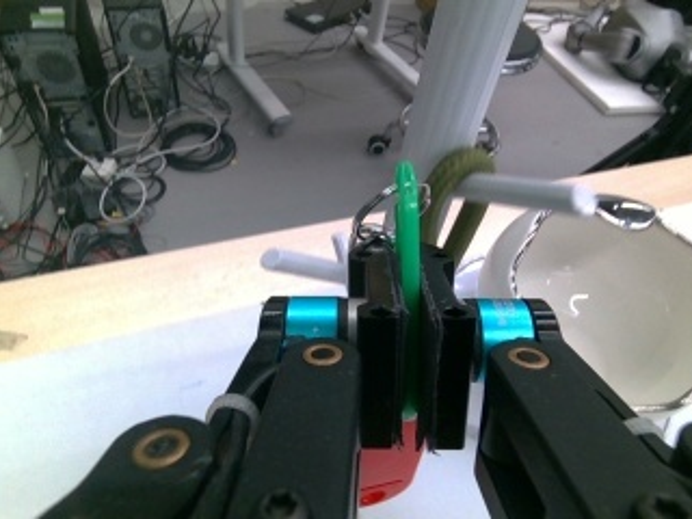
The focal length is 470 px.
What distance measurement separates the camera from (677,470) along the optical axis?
55mm

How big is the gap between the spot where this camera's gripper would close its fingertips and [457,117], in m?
0.050

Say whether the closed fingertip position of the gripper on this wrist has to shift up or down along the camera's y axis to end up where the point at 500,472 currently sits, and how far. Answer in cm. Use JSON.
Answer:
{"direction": "down", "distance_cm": 2.6}

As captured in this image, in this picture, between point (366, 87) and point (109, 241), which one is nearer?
point (109, 241)

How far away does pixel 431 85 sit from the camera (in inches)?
4.79

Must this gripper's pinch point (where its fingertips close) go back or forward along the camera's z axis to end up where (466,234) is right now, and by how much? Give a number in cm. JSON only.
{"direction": "forward", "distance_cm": 3.6}

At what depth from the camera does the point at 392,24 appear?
7.187ft

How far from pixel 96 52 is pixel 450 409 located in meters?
1.563

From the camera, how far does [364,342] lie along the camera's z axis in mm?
81

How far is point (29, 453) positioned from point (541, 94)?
2.128 m

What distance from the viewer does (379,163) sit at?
1.513m

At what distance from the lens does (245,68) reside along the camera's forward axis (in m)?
1.652

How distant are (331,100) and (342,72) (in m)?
0.219

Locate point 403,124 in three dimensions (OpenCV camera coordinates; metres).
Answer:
(0.196, -0.461, 1.600)

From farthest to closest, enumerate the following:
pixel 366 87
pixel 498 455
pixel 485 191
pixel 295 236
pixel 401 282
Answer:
pixel 366 87, pixel 295 236, pixel 485 191, pixel 401 282, pixel 498 455

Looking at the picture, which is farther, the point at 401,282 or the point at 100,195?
the point at 100,195

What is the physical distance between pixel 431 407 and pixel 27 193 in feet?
4.750

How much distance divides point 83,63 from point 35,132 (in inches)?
12.32

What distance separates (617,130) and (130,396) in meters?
2.055

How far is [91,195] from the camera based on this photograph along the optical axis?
124.4 centimetres

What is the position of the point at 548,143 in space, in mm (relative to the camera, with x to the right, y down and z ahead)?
(748, -428, 1719)

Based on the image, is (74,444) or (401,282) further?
(74,444)

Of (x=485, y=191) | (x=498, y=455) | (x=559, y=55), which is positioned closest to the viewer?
(x=498, y=455)

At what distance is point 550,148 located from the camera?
1.706 m

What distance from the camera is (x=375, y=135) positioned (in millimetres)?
1566

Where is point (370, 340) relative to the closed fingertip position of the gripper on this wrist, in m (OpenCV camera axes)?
(-0.007, 0.007, -0.032)

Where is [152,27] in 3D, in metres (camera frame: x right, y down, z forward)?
(-0.544, -0.655, 1.322)
